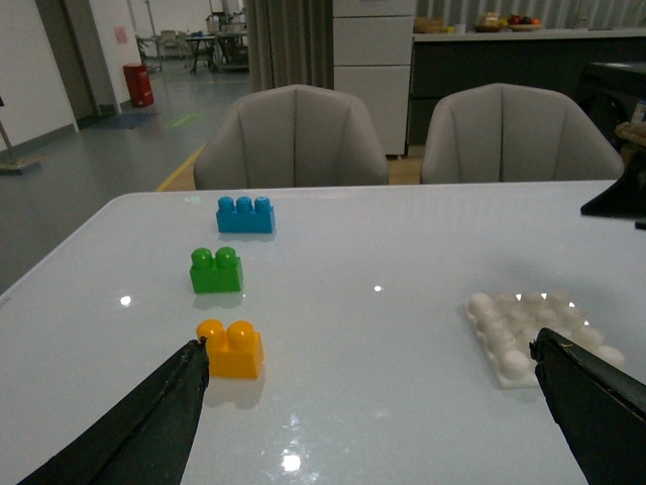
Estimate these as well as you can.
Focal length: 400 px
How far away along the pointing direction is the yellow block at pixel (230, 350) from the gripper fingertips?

about 222 mm

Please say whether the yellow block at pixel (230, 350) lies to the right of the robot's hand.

no

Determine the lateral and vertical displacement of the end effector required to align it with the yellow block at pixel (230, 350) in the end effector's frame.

left: 101 mm, then down: 221 mm

